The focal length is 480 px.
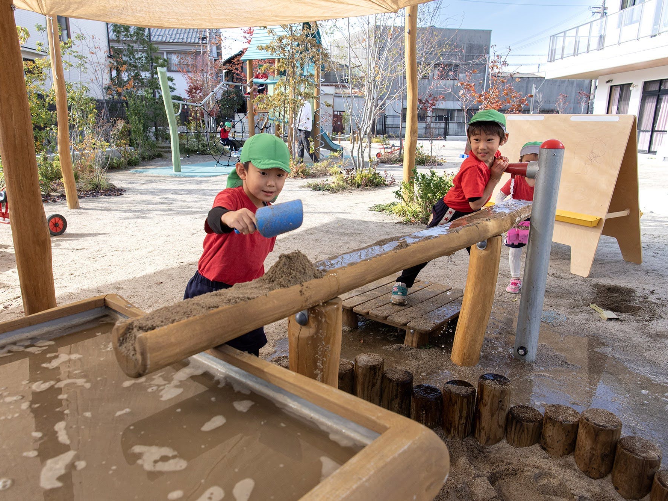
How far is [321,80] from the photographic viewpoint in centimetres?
1424

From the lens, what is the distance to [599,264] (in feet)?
16.0

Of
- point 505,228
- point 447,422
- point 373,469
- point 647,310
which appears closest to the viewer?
point 373,469

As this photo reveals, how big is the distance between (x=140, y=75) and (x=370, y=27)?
10810 mm

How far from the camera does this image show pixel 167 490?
97cm

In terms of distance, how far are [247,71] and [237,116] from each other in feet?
28.2

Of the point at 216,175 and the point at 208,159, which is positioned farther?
the point at 208,159

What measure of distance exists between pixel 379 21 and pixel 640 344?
9.33 metres

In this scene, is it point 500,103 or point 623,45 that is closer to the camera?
point 500,103

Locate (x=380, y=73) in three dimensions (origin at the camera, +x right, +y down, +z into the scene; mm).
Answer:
(1005, -3858, 10402)

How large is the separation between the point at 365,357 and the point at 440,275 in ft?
8.13

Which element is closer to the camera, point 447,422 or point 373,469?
point 373,469

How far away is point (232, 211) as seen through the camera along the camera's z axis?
5.65ft

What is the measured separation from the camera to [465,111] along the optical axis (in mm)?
14613

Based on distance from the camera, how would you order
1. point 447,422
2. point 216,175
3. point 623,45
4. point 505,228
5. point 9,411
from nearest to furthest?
point 9,411
point 447,422
point 505,228
point 216,175
point 623,45

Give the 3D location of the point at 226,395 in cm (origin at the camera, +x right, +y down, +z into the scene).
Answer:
(-29, 39, 129)

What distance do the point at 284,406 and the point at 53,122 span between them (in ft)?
41.4

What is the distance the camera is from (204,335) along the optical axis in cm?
105

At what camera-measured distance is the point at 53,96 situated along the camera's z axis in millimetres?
10259

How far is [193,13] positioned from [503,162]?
2979mm

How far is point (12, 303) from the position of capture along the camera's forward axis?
3.66 metres

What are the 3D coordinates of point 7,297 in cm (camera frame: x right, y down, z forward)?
(-264, 38, 381)

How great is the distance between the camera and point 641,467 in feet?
5.55
